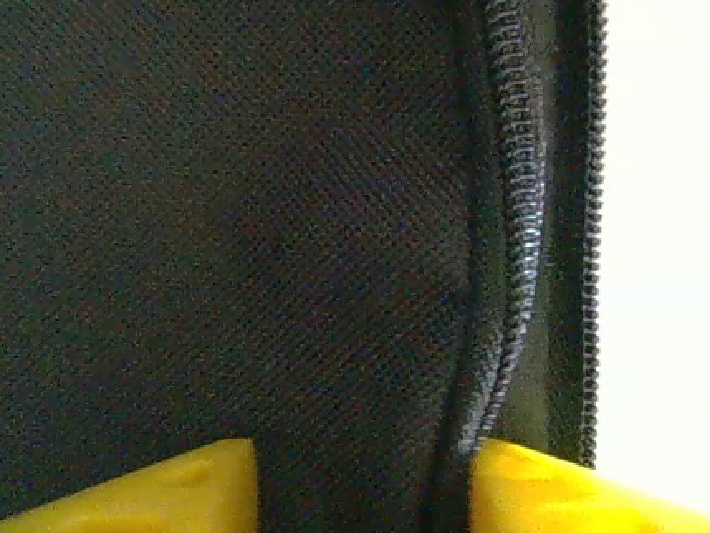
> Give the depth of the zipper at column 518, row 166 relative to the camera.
Approx. 0.079 m.
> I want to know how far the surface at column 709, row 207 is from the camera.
Approx. 0.182 m.
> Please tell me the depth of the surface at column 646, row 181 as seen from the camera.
Approx. 0.175 m.
